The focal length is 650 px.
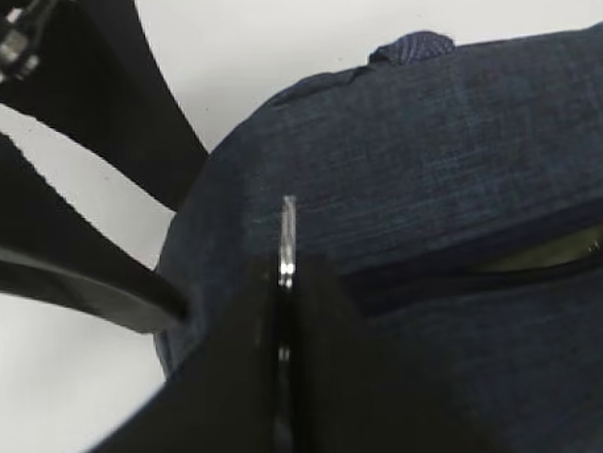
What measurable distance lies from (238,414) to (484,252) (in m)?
0.101

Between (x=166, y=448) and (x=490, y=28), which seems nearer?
(x=166, y=448)

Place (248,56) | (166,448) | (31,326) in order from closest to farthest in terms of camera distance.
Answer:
(166,448)
(31,326)
(248,56)

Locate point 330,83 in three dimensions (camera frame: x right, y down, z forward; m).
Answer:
(0.008, -0.039, 0.173)

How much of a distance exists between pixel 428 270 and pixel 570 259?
4.0cm

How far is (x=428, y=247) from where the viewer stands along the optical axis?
0.512 ft

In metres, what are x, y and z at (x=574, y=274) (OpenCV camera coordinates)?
(0.066, 0.011, 0.161)

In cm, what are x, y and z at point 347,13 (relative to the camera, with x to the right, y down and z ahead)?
(3.4, -15.7, 46.7)

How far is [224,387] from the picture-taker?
0.079 metres

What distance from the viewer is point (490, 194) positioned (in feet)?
0.535

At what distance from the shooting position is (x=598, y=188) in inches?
6.68

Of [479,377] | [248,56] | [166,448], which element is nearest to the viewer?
[166,448]

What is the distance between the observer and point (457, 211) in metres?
0.160

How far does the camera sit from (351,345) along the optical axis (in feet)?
0.289

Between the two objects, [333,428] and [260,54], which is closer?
[333,428]

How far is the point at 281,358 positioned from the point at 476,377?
56mm

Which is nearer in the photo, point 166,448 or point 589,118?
point 166,448

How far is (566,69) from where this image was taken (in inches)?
7.12

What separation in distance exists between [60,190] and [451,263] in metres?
0.263

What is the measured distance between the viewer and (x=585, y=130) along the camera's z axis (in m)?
0.175

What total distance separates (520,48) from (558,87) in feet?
0.054

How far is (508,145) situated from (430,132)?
0.81 inches

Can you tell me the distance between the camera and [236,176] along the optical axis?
164 millimetres
